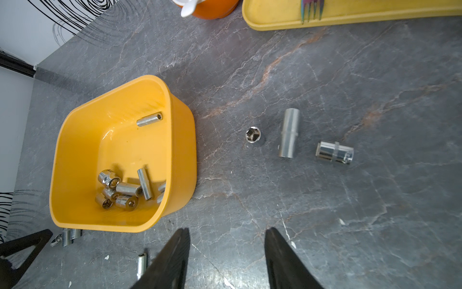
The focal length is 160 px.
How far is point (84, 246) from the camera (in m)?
0.300
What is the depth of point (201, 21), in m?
0.260
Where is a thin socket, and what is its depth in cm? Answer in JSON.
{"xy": [289, 134], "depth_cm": 16.4}
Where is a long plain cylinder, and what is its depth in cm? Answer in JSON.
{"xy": [142, 172], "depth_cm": 24.7}
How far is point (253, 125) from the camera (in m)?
0.196
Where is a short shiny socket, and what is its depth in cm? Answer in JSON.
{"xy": [125, 202], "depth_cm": 23.9}
